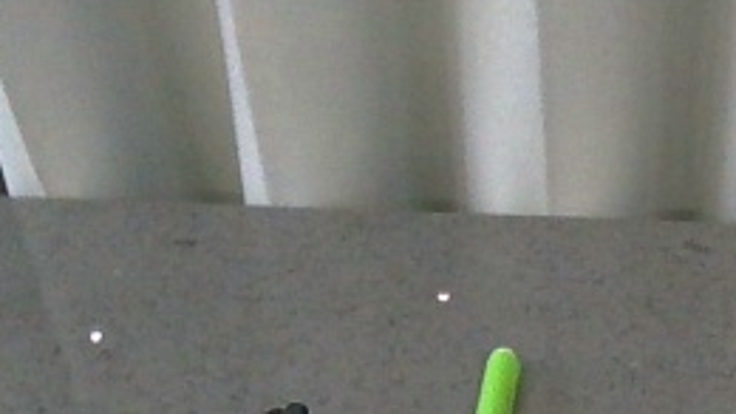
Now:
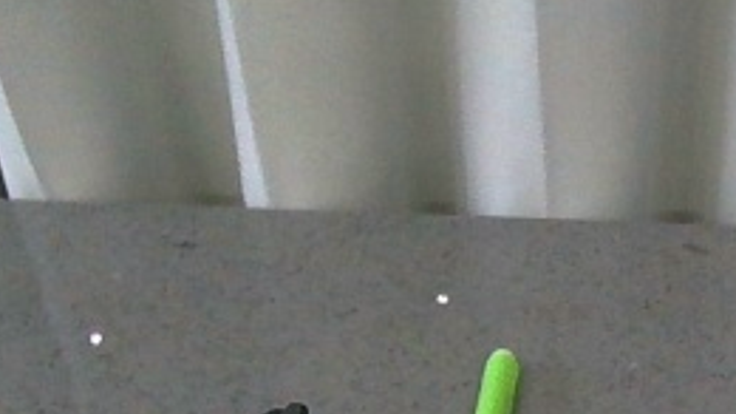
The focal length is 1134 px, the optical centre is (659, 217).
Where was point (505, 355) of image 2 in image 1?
[506, 353]
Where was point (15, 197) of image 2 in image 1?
[15, 193]
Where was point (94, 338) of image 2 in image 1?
[94, 336]
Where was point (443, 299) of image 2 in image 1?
[443, 297]
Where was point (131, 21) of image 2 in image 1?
[131, 18]
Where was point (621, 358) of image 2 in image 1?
[622, 357]
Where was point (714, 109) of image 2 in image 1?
[716, 107]
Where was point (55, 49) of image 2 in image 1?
[55, 46]
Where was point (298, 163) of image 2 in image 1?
[298, 160]
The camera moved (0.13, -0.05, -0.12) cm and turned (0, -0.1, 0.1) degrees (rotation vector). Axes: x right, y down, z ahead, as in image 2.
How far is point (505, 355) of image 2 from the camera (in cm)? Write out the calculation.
In image 1: (506, 353)
Lens distortion: small
Without the rotation = (506, 353) rotated by (0, 0.1, -0.1) degrees = (508, 353)
Shift in x = 508 − 505 = 3 px, too small to triangulate
Estimated depth ≈ 52.6 cm
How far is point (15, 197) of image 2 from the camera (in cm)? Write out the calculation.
In image 1: (15, 193)
Lens distortion: small
Without the rotation = (15, 193) rotated by (0, 0.1, -0.1) degrees = (18, 194)
Shift in x = 18 − 15 = 3 px, too small to triangulate
Estimated depth ≈ 65.0 cm
